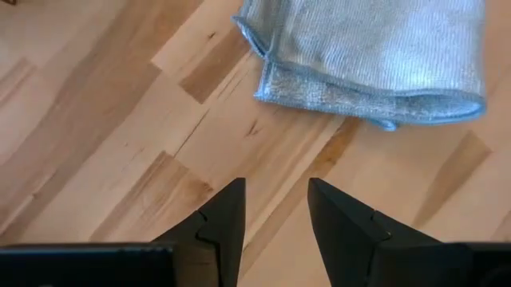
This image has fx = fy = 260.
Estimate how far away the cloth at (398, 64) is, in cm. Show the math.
True span ≈ 15.1 cm
Endpoints: (264, 64), (482, 64)
Span in the image = 482 - 264 = 218 px
Depth = focal length * true span / span in the image = 260 * 15.1 / 218 = 18.0 cm
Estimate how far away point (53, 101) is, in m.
0.158
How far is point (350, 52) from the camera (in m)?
0.178
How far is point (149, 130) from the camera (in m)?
0.170
